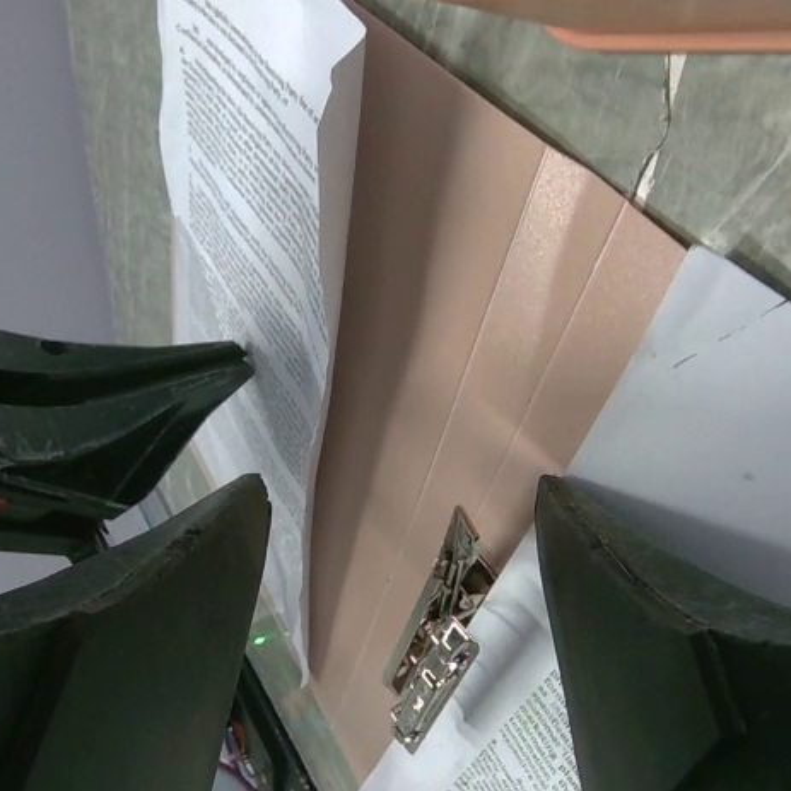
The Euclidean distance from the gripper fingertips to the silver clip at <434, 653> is 8.0 cm.
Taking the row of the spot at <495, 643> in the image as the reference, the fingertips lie above it.
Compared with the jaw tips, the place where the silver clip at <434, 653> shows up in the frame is lower.
